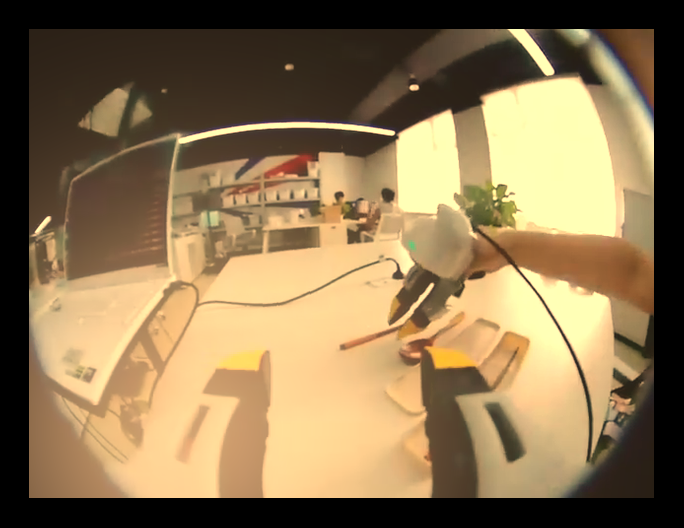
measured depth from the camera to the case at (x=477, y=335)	0.27 meters.
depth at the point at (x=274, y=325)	0.35 meters.
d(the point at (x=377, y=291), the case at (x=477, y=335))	0.26 meters.
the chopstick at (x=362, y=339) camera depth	0.30 meters.
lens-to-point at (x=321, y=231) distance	2.93 meters.
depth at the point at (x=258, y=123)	2.82 meters.
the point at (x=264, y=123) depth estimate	2.85 meters.
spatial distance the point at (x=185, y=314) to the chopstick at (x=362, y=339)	2.45 meters.
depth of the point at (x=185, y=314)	1.83 meters.
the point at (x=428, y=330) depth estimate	0.31 meters.
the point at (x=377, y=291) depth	0.49 meters.
